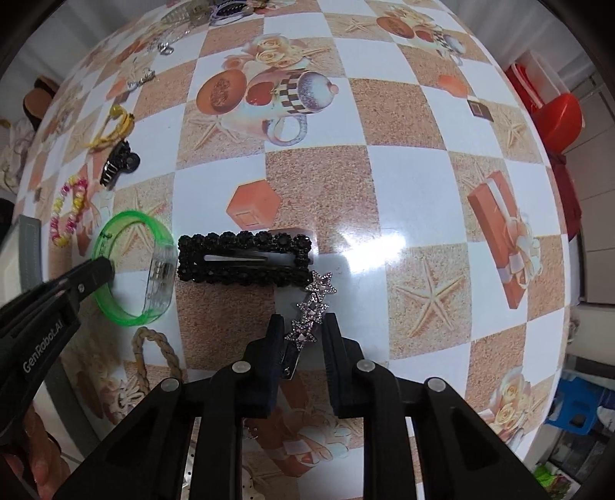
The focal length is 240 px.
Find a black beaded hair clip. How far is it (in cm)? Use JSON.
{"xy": [235, 259], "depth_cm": 12.5}
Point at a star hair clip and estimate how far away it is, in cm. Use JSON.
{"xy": [312, 308], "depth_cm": 12.5}
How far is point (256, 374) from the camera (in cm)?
7.7
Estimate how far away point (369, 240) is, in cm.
12.9
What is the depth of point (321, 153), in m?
0.132
